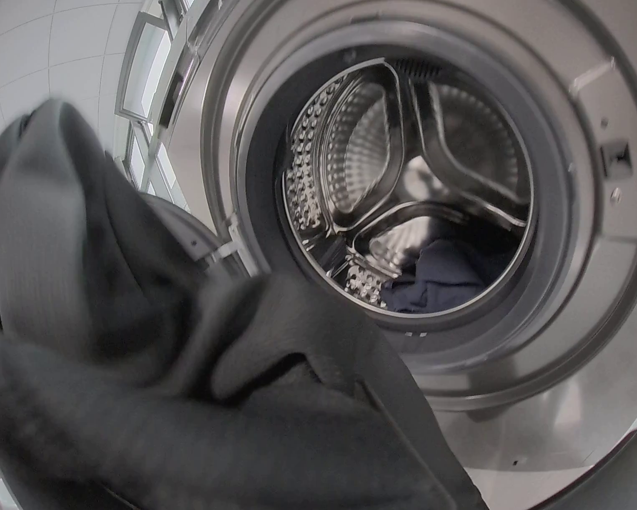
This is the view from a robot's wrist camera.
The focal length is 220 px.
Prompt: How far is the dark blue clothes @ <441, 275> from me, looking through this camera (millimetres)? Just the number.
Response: 279

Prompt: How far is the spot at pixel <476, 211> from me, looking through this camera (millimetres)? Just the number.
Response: 333

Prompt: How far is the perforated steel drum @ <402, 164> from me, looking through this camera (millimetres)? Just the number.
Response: 371

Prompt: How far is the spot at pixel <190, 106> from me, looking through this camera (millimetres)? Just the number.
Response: 228

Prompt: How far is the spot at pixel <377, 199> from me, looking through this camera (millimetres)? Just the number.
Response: 448

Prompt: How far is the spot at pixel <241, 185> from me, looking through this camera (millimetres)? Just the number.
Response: 236

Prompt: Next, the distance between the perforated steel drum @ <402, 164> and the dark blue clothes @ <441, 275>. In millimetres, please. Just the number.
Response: 220

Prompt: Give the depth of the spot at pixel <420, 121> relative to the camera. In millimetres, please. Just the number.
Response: 322

